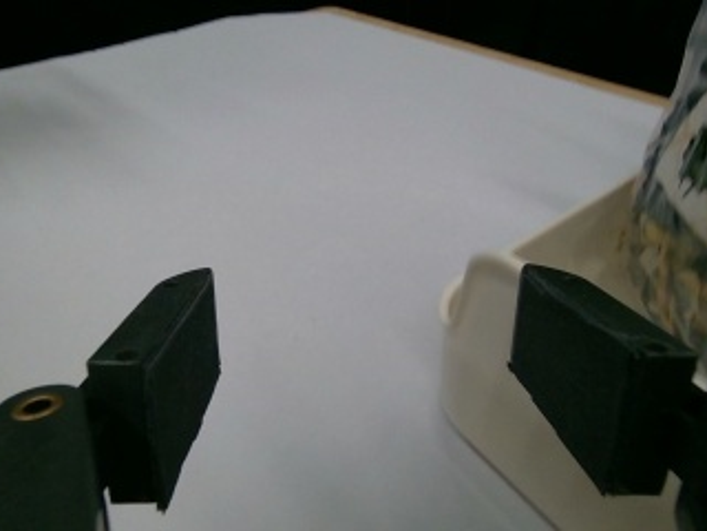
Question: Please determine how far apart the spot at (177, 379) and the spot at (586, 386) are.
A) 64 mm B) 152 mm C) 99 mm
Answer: A)

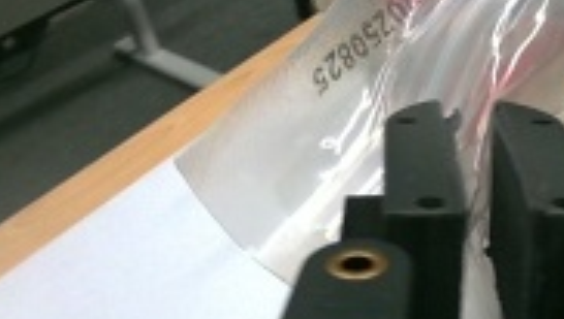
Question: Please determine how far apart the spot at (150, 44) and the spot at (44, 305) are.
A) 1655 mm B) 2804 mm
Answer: A)

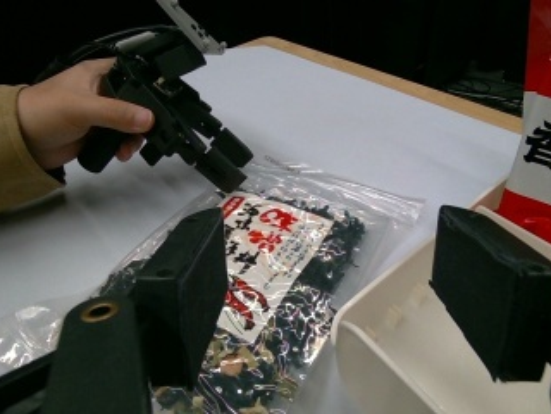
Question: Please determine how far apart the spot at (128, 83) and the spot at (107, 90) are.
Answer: 19 mm

